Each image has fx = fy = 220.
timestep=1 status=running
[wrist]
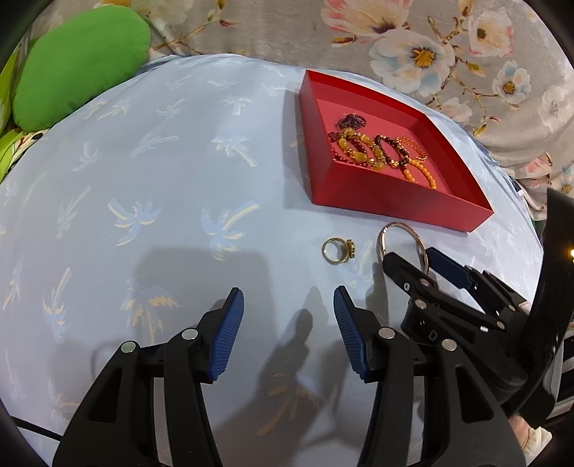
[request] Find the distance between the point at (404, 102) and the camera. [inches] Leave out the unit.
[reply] 14.2
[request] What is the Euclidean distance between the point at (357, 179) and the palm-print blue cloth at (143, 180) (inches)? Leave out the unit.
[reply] 6.9
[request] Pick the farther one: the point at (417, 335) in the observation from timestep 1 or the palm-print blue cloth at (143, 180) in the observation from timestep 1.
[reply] palm-print blue cloth at (143, 180) in the observation from timestep 1
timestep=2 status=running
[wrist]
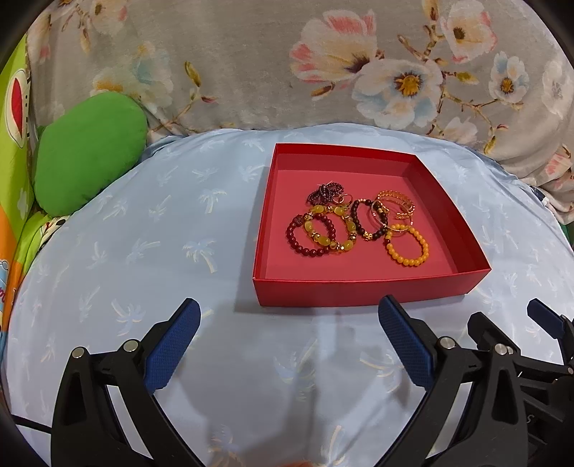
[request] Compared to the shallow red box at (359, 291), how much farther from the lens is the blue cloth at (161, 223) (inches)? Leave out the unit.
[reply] 3.9
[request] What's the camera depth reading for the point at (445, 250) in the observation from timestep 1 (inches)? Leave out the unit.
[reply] 7.7
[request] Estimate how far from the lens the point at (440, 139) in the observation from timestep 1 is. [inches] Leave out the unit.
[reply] 11.0
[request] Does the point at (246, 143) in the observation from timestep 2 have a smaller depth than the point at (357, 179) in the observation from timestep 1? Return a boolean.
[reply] false
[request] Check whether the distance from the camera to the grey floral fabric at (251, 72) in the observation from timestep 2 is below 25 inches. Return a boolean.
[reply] true
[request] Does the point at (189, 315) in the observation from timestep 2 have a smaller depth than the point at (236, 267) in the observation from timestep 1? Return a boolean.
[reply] true
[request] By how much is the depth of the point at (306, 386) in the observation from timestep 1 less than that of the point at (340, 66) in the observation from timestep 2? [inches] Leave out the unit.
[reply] 9.3
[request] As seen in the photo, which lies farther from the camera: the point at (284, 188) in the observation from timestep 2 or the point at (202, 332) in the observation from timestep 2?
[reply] point at (284, 188) in the observation from timestep 2
